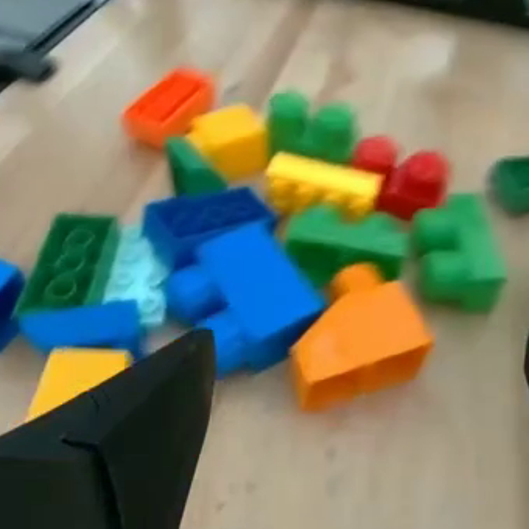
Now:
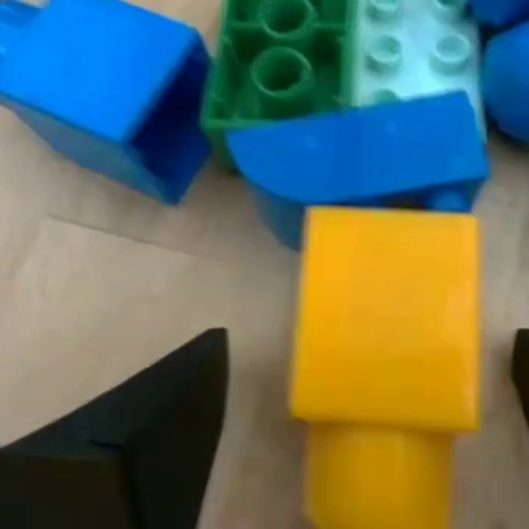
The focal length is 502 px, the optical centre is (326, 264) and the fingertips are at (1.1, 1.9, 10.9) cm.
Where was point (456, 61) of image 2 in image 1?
[154, 284]
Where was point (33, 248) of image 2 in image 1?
out of view
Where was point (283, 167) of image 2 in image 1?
[47, 331]
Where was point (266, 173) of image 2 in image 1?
[39, 334]
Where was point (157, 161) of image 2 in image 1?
out of view
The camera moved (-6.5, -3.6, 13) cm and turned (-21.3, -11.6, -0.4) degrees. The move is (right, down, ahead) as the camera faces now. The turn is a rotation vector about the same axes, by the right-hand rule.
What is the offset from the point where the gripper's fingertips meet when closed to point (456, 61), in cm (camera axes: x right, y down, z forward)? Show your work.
In image 1: (154, 284)
Lens distortion: small
Without the rotation = (154, 284) rotated by (21.3, 11.6, 0.4) degrees = (257, 93)
Disparity in x = 257 - 456 = -199 px
Pixels from centre = 257 - 326 = -69 px
Depth = (focal length * move right - pixels from centre * move ahead) / disparity = (502 * (-6.5) - (-69) * 13) / (-199) = (-3263 - (-897)) / (-199) = -2366 / (-199) = 11.9 cm
Right of the camera = (x - centre x) * depth / focal length = (456 - 326) * 11.9 / 502 = 3.1 cm
Down from the camera = (y - centre y) * depth / focal length = (61 - 264) * 11.9 / 502 = -4.8 cm
Offset = (right, down, depth) - fingertips = (3.1, -4.8, 11.9) - (1.1, 1.9, 10.9) = (2.0, -6.7, 1.0) cm
Would closing now pinch that exact spot? no
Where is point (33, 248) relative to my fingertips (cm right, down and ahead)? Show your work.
In image 1: out of view, so can't triangulate
Depth ≈ 12.8 cm
Right of the camera = (x - centre x) * depth / focal length = (33 - 326) * 12.8 / 502 = -7.5 cm
Down from the camera = (y - centre y) * depth / focal length = (248 - 264) * 12.8 / 502 = -0.4 cm
Offset = (right, down, depth) - fingertips = (-7.5, -0.4, 12.8) - (1.1, 1.9, 10.9) = (-8.6, -2.3, 1.9) cm
Would closing now pinch that exact spot? no
